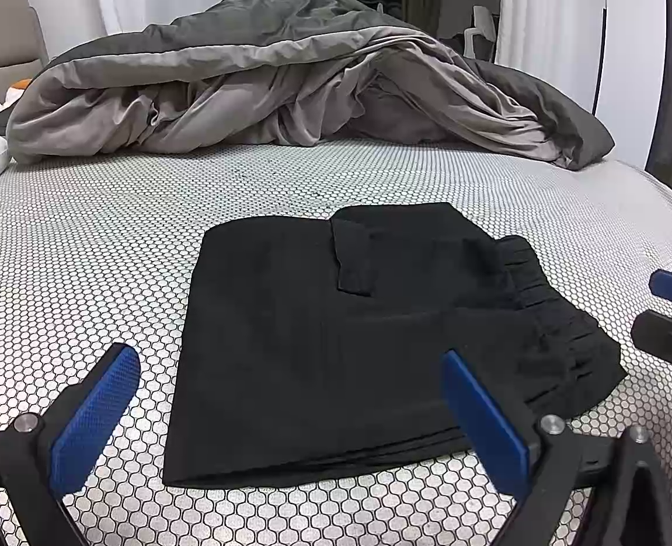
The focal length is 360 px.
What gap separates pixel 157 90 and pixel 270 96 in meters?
0.20

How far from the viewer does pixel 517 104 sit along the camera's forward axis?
790mm

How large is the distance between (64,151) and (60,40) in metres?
1.31

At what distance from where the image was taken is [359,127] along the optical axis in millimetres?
732

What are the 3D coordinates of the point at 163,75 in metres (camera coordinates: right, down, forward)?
(-0.272, -0.321, 0.469)

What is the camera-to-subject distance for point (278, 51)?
0.52m

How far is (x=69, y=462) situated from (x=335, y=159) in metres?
0.61

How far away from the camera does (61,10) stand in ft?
3.09

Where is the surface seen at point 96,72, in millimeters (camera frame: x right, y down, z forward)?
(-386, -331, 425)

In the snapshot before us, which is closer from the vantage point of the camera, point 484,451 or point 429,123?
point 484,451

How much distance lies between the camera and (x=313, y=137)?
2.155ft

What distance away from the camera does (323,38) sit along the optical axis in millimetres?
546

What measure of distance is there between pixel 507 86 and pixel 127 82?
0.89 m

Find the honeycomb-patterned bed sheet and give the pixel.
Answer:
(65, 285)

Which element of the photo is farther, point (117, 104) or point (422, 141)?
point (422, 141)

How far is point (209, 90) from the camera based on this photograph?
522 mm

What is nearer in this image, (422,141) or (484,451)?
(484,451)

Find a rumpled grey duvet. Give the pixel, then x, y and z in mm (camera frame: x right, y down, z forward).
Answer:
(299, 80), at (-59, -347, 582)

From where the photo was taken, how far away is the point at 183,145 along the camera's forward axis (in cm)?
54.1
